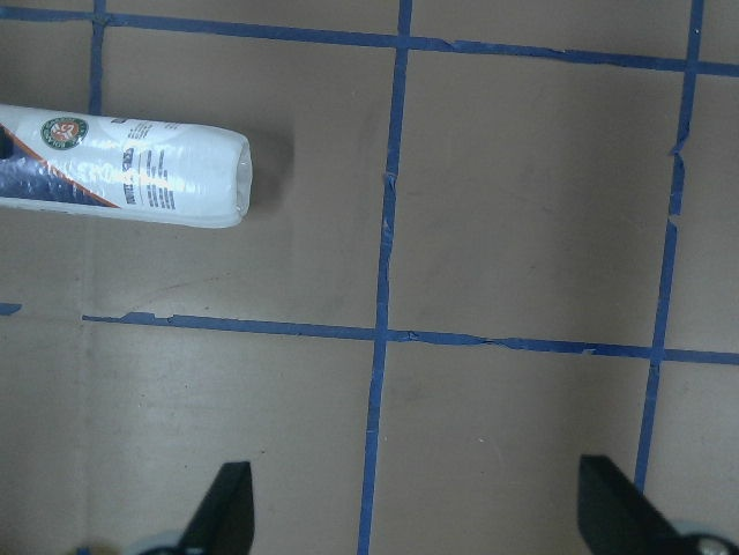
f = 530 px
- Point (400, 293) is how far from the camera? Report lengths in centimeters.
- 44.7 centimeters from the camera.
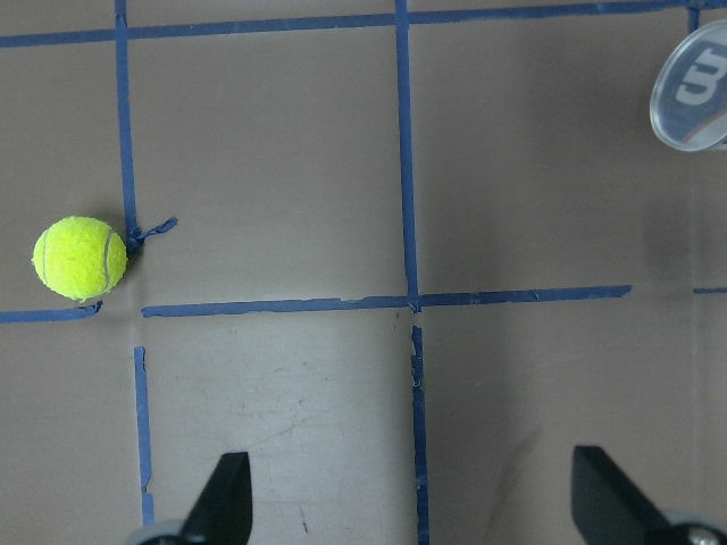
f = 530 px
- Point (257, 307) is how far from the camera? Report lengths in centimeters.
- 45.3 centimeters from the camera.
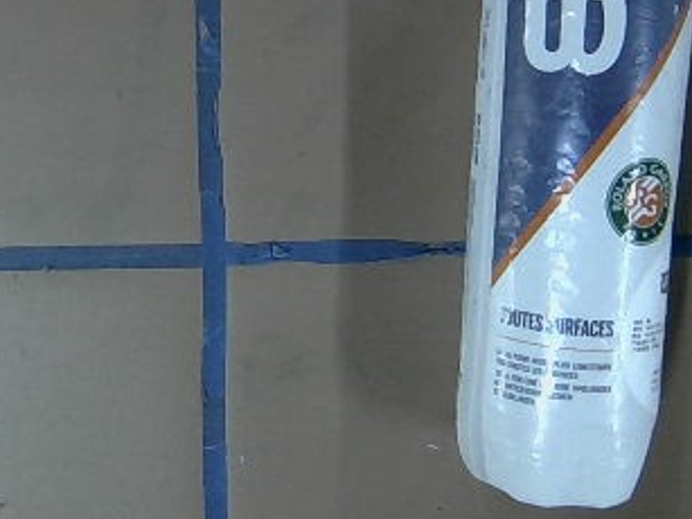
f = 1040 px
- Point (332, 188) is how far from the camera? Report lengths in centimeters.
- 43.2 centimeters from the camera.
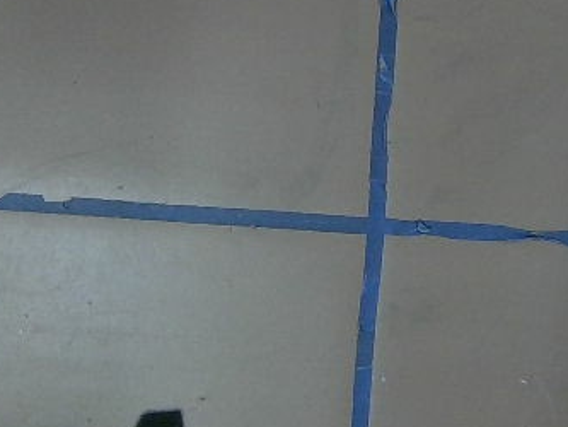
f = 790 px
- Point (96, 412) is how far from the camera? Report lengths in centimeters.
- 48.8 centimeters from the camera.
